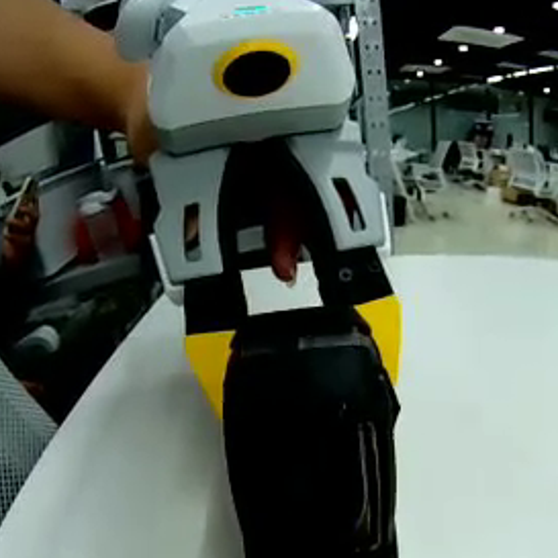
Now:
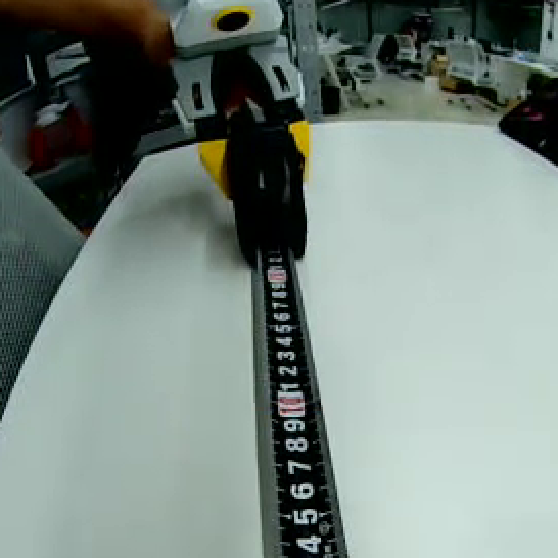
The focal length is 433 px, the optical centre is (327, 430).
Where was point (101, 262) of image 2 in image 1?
[49, 509]
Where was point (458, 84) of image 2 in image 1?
[520, 196]
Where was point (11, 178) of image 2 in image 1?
out of view
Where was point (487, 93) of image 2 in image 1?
[548, 204]
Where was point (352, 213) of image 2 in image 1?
[459, 479]
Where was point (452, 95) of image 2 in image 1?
[514, 207]
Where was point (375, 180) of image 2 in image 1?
[487, 387]
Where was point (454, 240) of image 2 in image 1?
out of view
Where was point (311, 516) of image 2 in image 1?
out of view
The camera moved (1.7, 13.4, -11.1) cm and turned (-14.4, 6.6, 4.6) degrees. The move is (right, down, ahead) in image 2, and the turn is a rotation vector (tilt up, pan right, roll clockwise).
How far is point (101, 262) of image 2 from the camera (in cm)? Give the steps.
Match in image 1: (49, 509)
Lens distortion: too large to triangulate
Depth by eye ≈ 27.8 cm
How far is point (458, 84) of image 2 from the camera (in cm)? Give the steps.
Match in image 1: (520, 196)
Lens distortion: too large to triangulate
Depth by eye ≈ 303.5 cm
